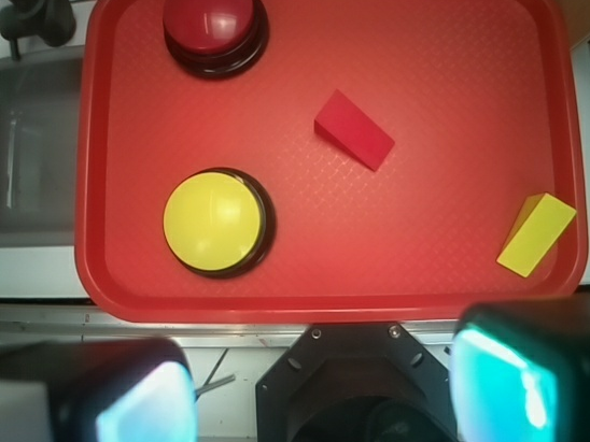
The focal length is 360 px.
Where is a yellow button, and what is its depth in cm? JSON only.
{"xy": [214, 221], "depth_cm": 25.1}
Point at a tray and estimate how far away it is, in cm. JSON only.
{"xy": [474, 33], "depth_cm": 29.4}
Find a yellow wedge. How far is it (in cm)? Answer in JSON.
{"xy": [536, 234], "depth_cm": 27.1}
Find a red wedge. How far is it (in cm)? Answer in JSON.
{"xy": [355, 128], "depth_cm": 27.1}
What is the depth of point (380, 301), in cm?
27.6
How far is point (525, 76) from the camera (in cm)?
29.4
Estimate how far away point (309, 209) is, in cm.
28.3
